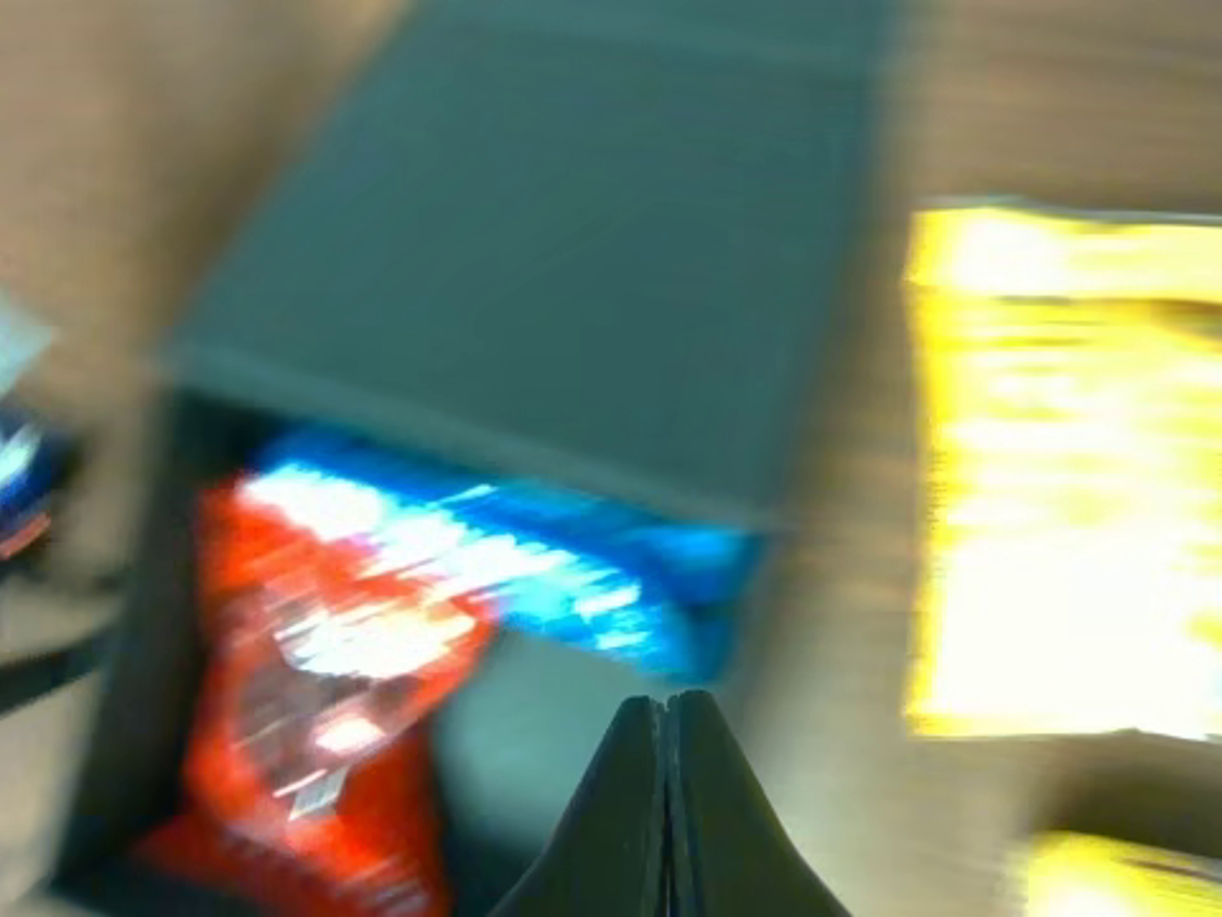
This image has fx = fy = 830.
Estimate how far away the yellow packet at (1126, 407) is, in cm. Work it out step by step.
True size ≈ 16.1 cm
Edges: (1104, 728), (1140, 218)
Size in the image = √((1140 − 1104)² + (728 − 218)²) = 511 px
Distance from the camera = focal length × true size / size in the image = 830 × 16.1 / 511 = 26.2 cm
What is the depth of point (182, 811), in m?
0.31
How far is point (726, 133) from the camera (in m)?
0.28
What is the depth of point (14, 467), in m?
0.34
